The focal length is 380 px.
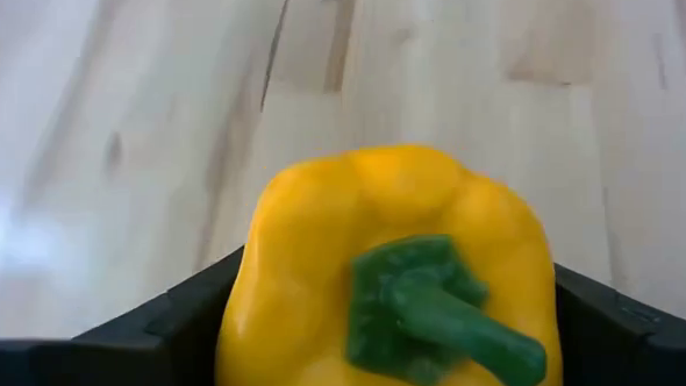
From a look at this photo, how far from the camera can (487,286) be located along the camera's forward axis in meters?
0.069

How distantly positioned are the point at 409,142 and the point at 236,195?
0.094m

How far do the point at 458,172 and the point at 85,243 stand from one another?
0.202m

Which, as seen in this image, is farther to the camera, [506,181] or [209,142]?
[209,142]

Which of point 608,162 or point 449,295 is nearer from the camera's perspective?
point 449,295

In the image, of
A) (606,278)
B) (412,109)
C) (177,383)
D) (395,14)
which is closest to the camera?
(177,383)

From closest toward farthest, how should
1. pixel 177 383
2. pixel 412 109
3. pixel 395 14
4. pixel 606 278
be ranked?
1. pixel 177 383
2. pixel 606 278
3. pixel 412 109
4. pixel 395 14

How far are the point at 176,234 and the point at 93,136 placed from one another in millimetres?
87

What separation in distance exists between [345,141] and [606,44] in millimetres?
152

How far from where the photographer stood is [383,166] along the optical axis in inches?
2.99

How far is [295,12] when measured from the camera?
23.7cm

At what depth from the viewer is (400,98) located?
0.205 m

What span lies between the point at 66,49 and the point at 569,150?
311 millimetres

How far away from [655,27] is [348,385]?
253 mm

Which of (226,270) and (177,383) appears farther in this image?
(226,270)

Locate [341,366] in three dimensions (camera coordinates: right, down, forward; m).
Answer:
(0.000, 0.030, 0.064)

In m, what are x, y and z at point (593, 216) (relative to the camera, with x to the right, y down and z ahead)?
(0.116, 0.011, 0.172)

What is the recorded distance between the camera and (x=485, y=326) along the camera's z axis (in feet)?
0.198

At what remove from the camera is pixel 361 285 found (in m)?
0.067

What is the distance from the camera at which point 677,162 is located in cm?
17.6

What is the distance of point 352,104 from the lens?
0.680 feet

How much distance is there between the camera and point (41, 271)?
19.5cm

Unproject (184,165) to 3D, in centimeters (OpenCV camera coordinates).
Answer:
(-8.7, -1.5, 20.6)
